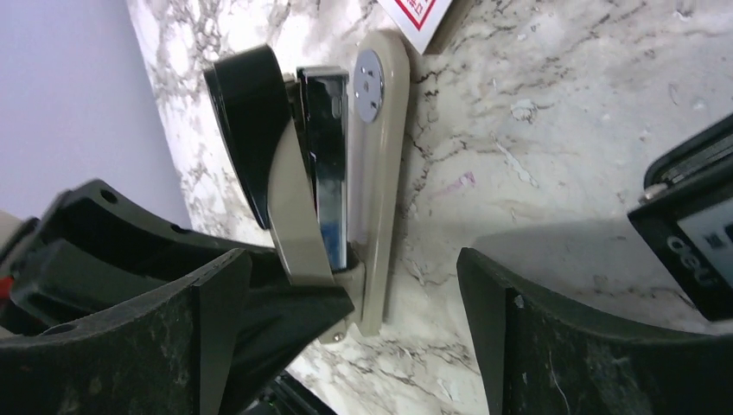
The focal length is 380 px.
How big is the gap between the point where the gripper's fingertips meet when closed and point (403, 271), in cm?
4.7

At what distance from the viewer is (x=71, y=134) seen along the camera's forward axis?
21.10 inches

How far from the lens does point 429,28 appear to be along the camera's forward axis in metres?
0.123

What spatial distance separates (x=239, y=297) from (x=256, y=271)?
0.044 metres

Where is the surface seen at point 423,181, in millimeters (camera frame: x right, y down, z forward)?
(24, -12, 160)

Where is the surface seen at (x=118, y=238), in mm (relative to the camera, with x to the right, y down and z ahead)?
(-105, 12, 156)

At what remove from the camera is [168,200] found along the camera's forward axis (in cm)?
60.8

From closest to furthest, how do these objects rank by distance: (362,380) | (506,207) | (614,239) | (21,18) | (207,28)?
(614,239) < (506,207) < (362,380) < (207,28) < (21,18)

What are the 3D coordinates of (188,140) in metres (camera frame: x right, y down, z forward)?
(-0.225, -0.086, 0.464)

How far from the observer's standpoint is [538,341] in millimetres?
80

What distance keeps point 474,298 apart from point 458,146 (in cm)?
5.6

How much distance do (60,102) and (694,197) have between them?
696mm

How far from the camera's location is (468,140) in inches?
5.38

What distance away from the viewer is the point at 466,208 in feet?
0.478

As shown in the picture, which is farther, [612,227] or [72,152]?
[72,152]

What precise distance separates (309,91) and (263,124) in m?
0.021

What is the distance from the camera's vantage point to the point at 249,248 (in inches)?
7.24

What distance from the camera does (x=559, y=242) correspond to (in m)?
0.119

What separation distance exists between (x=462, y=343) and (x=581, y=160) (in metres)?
0.098

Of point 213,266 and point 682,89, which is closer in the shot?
point 682,89

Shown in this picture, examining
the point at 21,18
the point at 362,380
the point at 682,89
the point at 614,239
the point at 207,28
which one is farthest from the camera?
the point at 21,18

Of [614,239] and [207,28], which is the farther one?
[207,28]

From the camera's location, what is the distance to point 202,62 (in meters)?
0.343

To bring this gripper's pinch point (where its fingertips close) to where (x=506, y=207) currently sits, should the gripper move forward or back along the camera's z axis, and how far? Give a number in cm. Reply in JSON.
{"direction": "back", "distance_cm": 1.8}

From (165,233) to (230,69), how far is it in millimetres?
82

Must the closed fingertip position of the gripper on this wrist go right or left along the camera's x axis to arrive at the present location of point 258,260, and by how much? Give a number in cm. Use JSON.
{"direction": "left", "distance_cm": 4.8}

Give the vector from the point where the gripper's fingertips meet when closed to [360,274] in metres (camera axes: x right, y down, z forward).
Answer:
(0.001, 0.013, 0.034)
